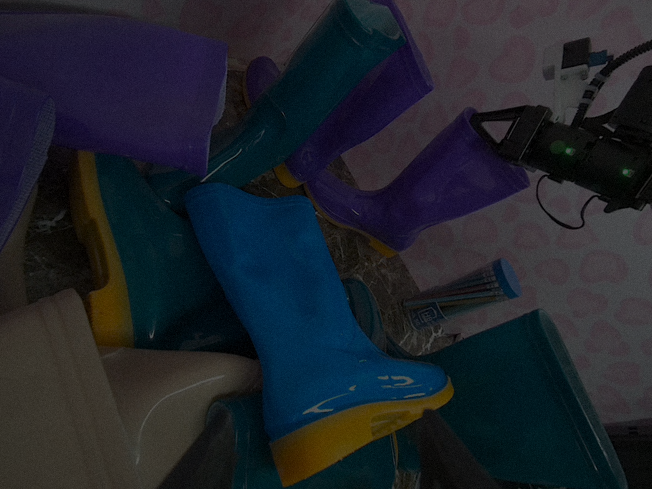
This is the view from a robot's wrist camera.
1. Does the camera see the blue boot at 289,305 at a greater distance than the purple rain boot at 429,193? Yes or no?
no
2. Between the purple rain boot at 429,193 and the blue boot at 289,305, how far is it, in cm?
The actual distance between the blue boot at 289,305 and the purple rain boot at 429,193 is close to 31.8 cm.
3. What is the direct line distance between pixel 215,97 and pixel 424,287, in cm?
distance from pixel 215,97 to pixel 424,287 is roughly 67.2 cm
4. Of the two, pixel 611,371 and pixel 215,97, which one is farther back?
Given pixel 611,371 and pixel 215,97, the farther one from the lens is pixel 611,371.
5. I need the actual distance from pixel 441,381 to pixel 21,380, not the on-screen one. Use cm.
As the crow flies, pixel 441,381 to pixel 21,380 is 33.7 cm.
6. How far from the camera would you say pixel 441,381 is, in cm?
The distance between the lens and pixel 441,381 is 34.3 cm.
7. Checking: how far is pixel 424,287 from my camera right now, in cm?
Pixel 424,287 appears at a camera distance of 82.7 cm.
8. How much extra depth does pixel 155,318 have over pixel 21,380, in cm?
The front-to-back separation from pixel 21,380 back to pixel 155,318 is 11.5 cm.
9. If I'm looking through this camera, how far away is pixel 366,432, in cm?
Pixel 366,432 sits 25.8 cm from the camera.
